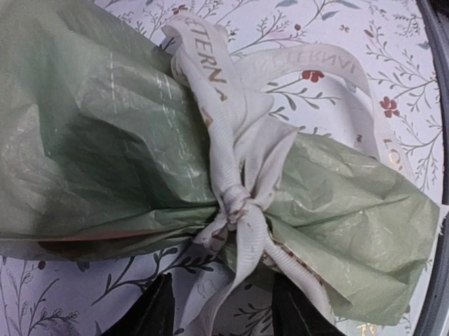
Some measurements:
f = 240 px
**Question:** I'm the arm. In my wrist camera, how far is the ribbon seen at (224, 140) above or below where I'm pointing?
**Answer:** Up by 61 millimeters.

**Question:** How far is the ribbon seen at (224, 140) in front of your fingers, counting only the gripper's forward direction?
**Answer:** 9 millimeters.

